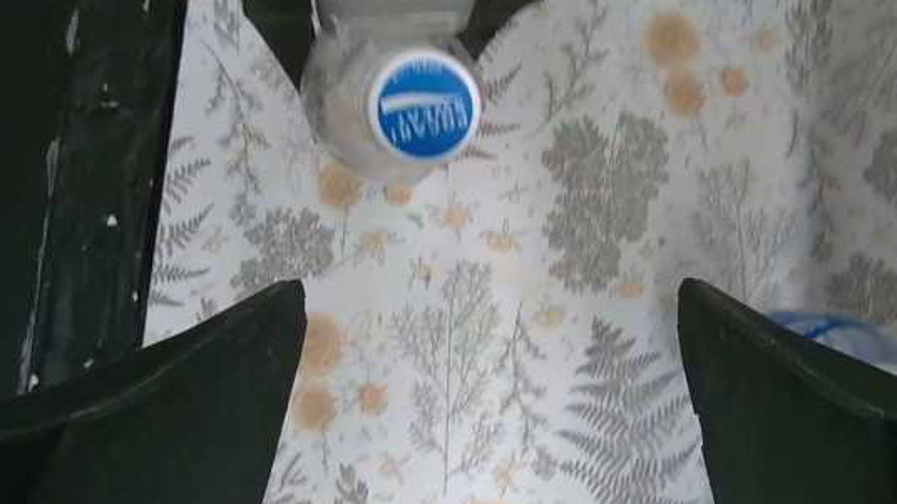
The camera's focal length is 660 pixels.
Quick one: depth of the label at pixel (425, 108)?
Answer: about 16.4 centimetres
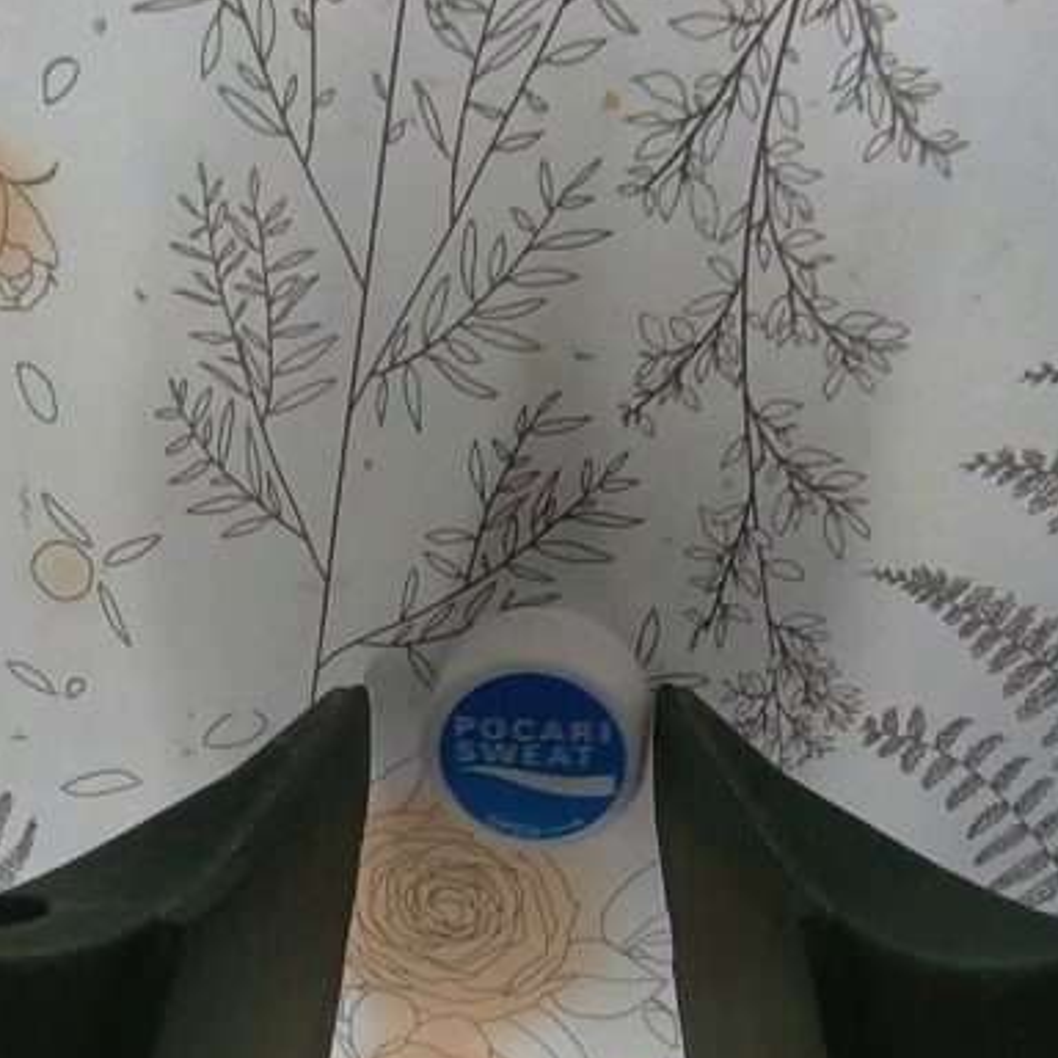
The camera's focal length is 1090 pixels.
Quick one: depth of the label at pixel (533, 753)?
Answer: about 13.4 centimetres
